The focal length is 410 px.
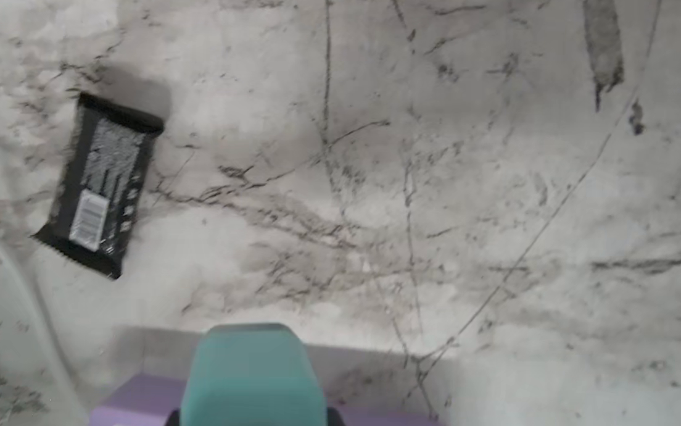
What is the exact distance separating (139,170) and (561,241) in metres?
0.18

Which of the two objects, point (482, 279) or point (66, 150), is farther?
point (66, 150)

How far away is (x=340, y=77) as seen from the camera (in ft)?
0.60

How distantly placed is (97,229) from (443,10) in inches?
7.12

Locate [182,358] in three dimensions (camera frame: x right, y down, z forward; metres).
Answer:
(-0.082, 0.070, 0.202)

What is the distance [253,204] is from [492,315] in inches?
4.28

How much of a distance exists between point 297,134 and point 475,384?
0.12m

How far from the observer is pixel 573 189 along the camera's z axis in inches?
6.88

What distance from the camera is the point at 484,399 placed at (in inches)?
7.25

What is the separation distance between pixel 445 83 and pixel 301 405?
141 mm

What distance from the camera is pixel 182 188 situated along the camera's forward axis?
0.20 metres

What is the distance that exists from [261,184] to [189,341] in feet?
0.28

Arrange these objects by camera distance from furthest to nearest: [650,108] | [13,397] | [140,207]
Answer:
[13,397] → [140,207] → [650,108]

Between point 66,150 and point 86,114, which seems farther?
point 66,150

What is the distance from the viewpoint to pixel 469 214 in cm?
18.0

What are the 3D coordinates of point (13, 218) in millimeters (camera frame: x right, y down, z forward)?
(-198, 3, 216)

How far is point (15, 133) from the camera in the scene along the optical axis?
0.693 ft

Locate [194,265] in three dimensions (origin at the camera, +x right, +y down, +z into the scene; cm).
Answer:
(-7.4, 2.4, 19.7)

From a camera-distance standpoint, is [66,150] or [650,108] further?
[66,150]

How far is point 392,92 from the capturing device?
181 mm

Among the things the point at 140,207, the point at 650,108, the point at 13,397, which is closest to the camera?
the point at 650,108

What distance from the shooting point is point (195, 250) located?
197 mm

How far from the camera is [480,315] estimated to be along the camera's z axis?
182 millimetres
